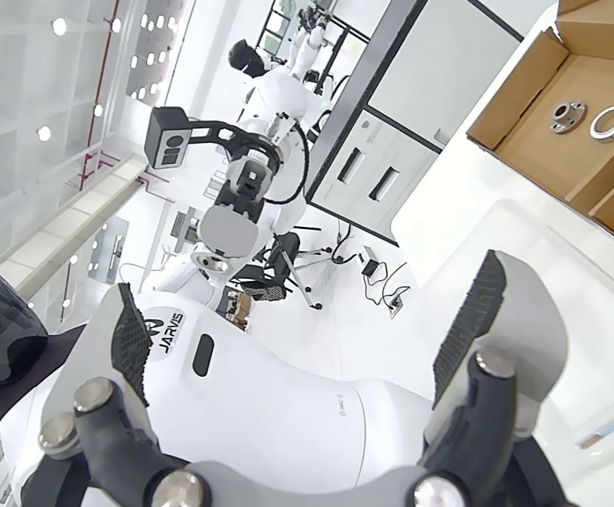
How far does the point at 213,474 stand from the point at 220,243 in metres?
0.32

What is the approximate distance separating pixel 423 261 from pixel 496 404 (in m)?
0.73

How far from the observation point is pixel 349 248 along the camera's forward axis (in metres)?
3.38

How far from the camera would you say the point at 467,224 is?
26.54 inches

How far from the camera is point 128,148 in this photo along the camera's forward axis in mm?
5493

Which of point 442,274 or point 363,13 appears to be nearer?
point 442,274

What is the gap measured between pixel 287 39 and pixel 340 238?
291.9cm

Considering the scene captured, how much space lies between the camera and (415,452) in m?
0.48

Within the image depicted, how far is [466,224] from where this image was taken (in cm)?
67.8

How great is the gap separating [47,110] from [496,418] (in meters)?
5.21

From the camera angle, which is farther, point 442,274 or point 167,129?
point 442,274

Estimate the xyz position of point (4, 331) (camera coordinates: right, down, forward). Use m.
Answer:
(-0.376, 0.096, 0.419)

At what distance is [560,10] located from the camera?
56.0 centimetres

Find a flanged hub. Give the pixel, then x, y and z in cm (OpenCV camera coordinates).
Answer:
(565, 115), at (40.4, -21.7, 52.8)

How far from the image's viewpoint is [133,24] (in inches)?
178.48

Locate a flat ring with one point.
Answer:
(611, 121)

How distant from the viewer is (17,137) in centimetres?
371.1

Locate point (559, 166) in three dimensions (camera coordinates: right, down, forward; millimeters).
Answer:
(386, -134, 518)

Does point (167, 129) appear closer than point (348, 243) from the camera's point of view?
Yes
